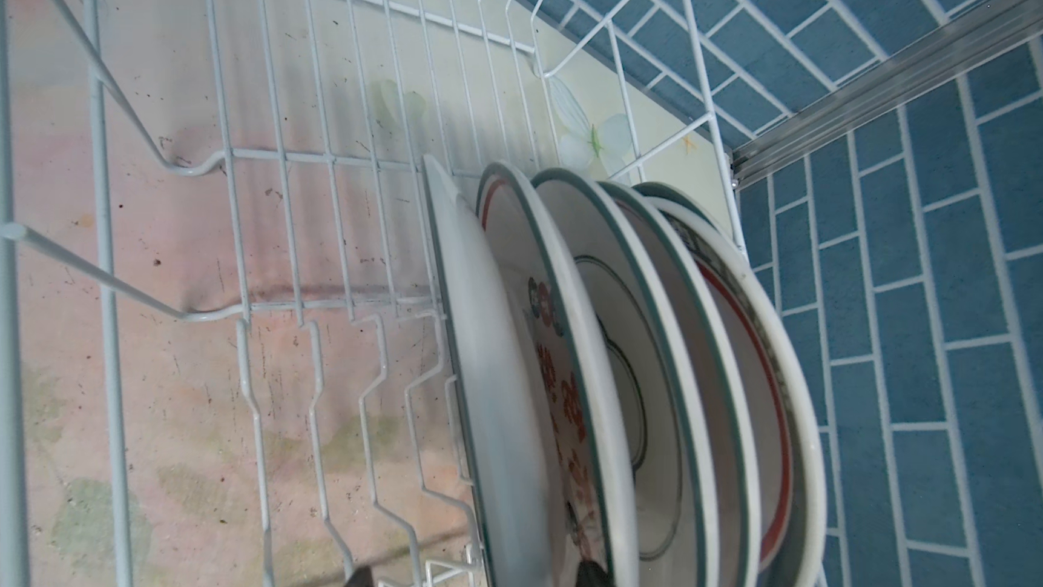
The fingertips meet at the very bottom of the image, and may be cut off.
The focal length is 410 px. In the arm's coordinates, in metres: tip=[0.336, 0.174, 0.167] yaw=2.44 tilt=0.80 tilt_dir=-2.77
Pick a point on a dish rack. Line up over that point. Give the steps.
Dish rack: at (524, 148)
Where the gripper would land: (345, 506)
Gap right in the image ≈ 0.127 m
Gap up in the image ≈ 0.254 m
Image right, in the arm's axes = (cos(yaw), sin(yaw)) = (cos(2.44), sin(2.44)) = (-0.764, 0.645)
Image up, in the arm's axes = (-sin(yaw), cos(yaw)) = (-0.645, -0.764)
Move = gap right × image right + gap up × image up = 0.127 × (-0.764, 0.645) + 0.254 × (-0.645, -0.764) = (-0.261, -0.112) m
New position = tip + move = (0.336, 0.174) + (-0.261, -0.112) = (0.075, 0.062) m
Distance to move = √((-0.261)² + (-0.112)²) = 0.284 m
Lined up before the move (within 0.02 m)? 0.284 ≥ 0.02, so no
